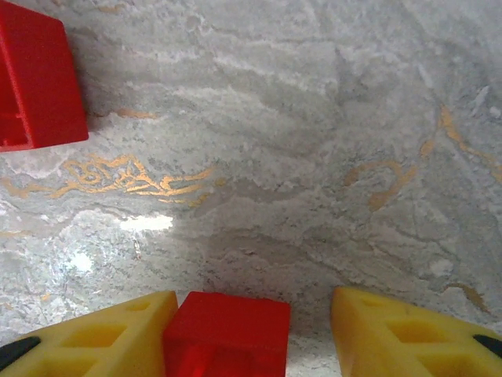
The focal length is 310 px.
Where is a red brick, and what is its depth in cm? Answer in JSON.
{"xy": [228, 334], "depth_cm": 8.1}
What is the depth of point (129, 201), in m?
0.10
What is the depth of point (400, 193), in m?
0.08
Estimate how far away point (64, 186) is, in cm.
9.9
